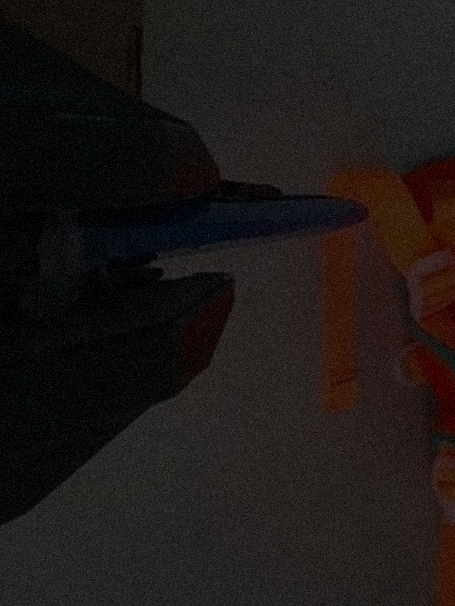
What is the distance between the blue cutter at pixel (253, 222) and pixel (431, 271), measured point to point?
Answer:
~32.2 centimeters.
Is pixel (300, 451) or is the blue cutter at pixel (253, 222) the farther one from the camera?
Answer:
Pixel (300, 451).
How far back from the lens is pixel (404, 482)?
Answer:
~48.2 centimeters.
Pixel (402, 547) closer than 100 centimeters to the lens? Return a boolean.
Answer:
True
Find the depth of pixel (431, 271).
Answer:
~40.5 centimeters.
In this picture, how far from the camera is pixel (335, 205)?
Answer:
~12.5 centimeters.
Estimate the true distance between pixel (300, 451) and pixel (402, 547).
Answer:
~12.1 centimeters.
